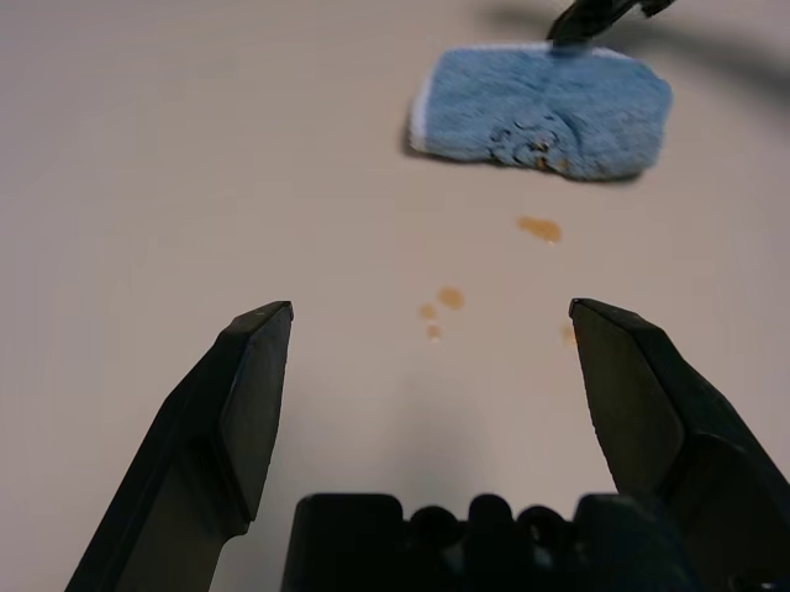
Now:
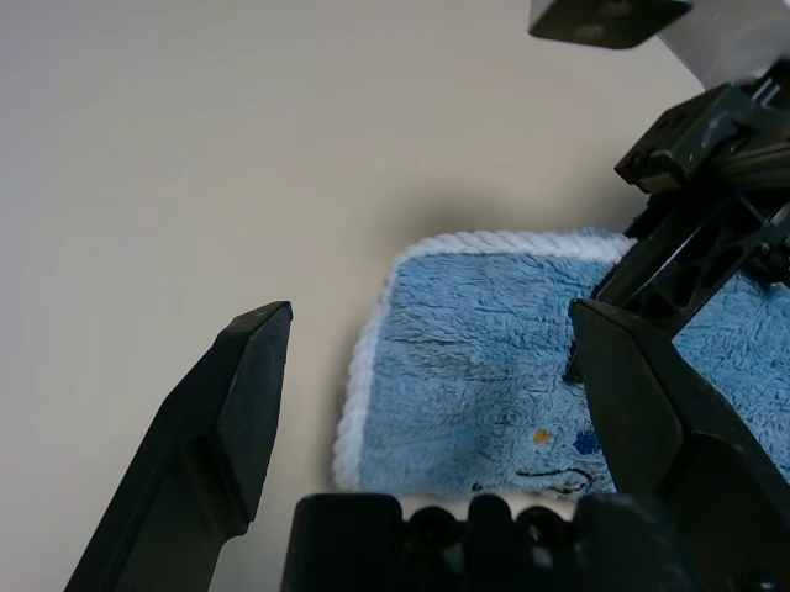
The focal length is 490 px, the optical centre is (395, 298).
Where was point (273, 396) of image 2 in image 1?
on the gripper
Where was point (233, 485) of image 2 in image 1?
on the gripper
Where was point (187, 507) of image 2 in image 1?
on the gripper
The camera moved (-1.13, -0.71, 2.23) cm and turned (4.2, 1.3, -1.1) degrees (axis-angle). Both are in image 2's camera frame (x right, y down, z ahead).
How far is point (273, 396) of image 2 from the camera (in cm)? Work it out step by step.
Same point in image 1: it moves with the camera, so can't triangulate
Estimated depth ≈ 10.7 cm
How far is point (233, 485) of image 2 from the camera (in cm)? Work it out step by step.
Same point in image 1: it moves with the camera, so can't triangulate
Estimated depth ≈ 8.2 cm
